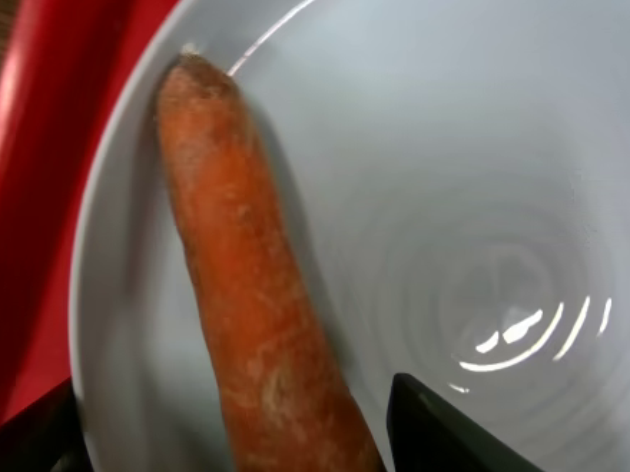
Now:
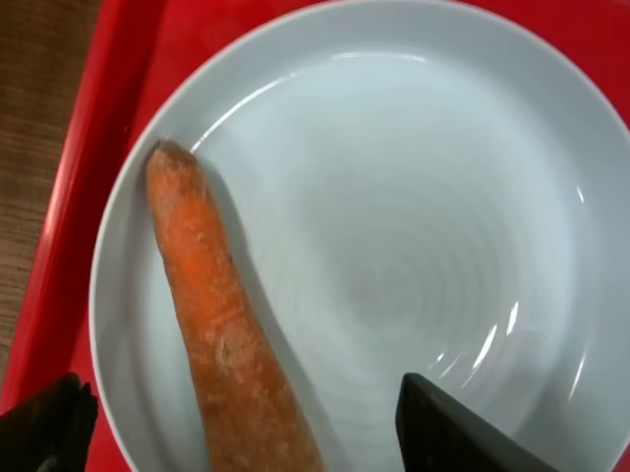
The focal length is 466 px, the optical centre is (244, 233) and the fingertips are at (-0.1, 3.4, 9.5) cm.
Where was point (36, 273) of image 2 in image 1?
out of view
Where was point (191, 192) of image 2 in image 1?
[229, 138]
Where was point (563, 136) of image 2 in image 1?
out of view
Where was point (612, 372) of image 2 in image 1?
out of view
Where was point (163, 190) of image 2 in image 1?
[186, 133]
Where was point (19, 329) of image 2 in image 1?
out of view
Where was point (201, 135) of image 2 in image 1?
[243, 51]
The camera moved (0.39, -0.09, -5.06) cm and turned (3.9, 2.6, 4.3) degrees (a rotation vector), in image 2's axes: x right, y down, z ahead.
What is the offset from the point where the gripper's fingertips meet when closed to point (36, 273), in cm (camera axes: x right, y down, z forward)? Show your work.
Same point in image 1: out of view, so can't triangulate
Estimated depth ≈ 13.7 cm
Right of the camera = (x - centre x) × depth / focal length = (36 - 244) × 13.7 / 466 = -6.1 cm
Down from the camera = (y - centre y) × depth / focal length = (273 - 233) × 13.7 / 466 = 1.2 cm
Offset = (right, down, depth) - fingertips = (-6.1, 1.2, 13.7) - (-0.1, 3.4, 9.5) = (-6.0, -2.2, 4.2) cm
Would closing now pinch that exact spot? no
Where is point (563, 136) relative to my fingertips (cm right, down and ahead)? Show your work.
Same point in image 1: out of view, so can't triangulate
Estimated depth ≈ 16.4 cm
Right of the camera ≈ 11.4 cm
Down from the camera ≈ -3.5 cm
Offset = (right, down, depth) - fingertips = (11.4, -3.5, 16.4) - (-0.1, 3.4, 9.5) = (11.5, -6.9, 6.9) cm
Would closing now pinch that exact spot? no
